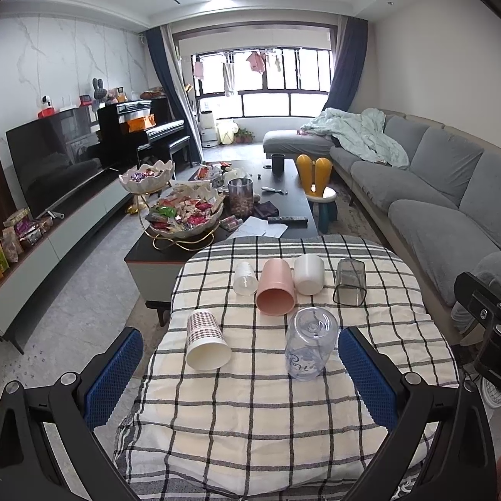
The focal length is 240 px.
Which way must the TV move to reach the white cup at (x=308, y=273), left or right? Right.
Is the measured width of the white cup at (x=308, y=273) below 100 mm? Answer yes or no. Yes.
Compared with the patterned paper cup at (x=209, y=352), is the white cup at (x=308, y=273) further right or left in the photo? Right.
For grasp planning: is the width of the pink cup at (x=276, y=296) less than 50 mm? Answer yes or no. No.
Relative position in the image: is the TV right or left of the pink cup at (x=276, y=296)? Left.
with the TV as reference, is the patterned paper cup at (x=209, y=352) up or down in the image Down.
